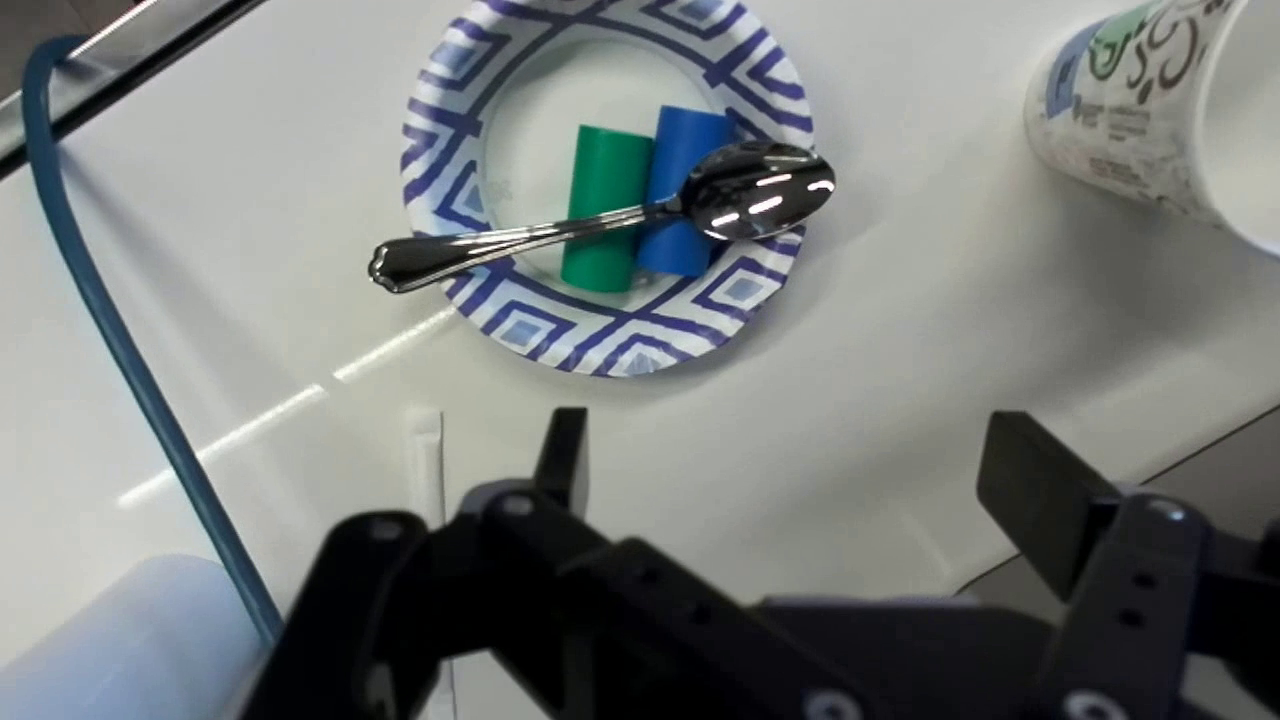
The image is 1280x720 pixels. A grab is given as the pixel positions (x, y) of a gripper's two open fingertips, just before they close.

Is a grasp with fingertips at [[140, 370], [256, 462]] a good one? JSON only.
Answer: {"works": false, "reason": "too_narrow"}

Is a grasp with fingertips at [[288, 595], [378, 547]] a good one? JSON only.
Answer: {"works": false, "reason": "off_balance"}

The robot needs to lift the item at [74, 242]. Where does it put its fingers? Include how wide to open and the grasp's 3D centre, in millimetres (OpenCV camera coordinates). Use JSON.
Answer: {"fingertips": [[126, 403], [227, 343]], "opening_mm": 51, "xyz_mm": [-187, 4, 293]}

